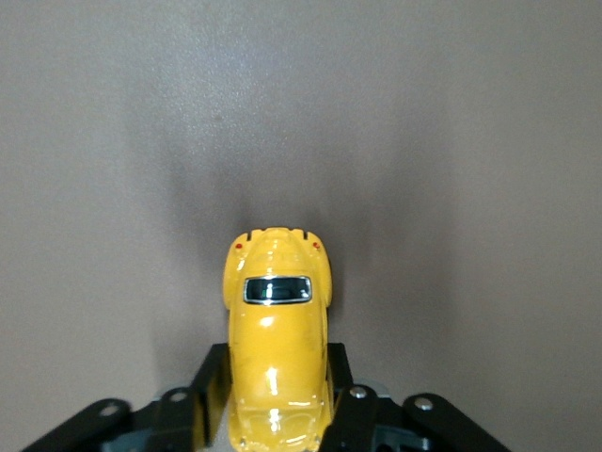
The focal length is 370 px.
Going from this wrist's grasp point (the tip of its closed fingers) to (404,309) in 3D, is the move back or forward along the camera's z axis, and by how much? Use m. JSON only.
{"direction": "forward", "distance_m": 0.021}

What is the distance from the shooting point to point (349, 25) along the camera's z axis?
16.4cm

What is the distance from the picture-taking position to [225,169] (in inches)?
6.70

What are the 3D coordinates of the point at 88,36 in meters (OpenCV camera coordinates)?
(-0.094, -0.084, 0.159)

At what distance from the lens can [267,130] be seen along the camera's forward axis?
169mm

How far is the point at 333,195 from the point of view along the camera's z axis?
175 millimetres

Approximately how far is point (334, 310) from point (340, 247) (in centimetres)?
3.2

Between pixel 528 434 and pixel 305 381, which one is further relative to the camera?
pixel 528 434

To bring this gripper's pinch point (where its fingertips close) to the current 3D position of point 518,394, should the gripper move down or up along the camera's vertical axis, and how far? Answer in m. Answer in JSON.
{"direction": "down", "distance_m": 0.031}

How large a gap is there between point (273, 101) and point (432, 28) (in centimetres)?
8.0

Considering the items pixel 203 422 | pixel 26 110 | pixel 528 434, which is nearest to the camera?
pixel 203 422

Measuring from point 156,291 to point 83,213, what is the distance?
50 millimetres

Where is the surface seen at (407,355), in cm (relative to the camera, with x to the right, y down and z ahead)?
(5.4, 6.7, 18.9)

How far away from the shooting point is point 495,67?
6.71 inches

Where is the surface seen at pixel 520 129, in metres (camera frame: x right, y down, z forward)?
(0.106, -0.048, 0.175)

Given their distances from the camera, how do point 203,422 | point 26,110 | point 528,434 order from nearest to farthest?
1. point 203,422
2. point 26,110
3. point 528,434

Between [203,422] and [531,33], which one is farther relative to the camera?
[531,33]

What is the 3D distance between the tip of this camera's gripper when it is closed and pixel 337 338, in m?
0.036

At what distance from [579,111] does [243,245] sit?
0.570 ft

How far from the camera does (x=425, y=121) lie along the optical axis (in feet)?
0.565

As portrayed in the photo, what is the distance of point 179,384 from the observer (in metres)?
0.184

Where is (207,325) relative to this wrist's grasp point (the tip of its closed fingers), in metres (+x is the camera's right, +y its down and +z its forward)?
(-0.037, -0.011, 0.017)

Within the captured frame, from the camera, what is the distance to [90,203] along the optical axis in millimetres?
169

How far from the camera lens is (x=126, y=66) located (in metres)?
0.161

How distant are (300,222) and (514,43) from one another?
131 mm
